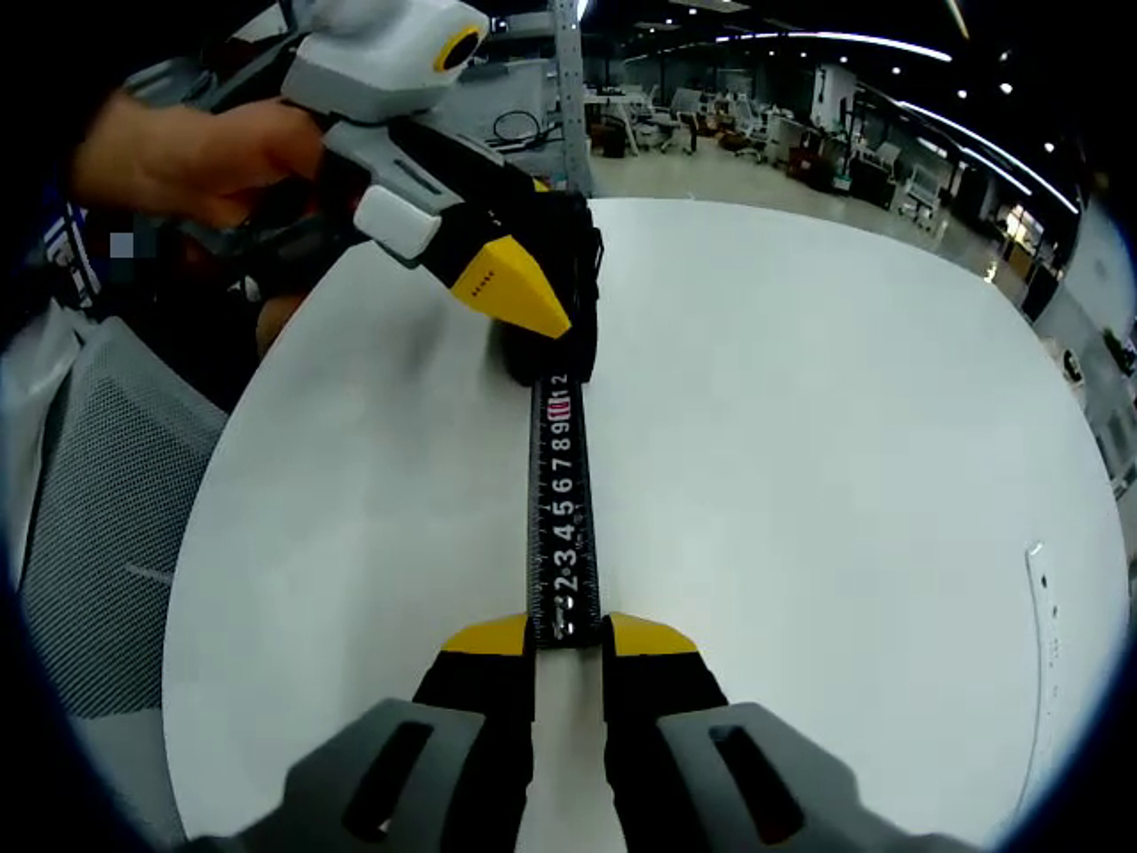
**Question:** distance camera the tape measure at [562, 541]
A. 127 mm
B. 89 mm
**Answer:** A.

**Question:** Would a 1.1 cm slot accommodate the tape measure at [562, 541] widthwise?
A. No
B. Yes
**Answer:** A.

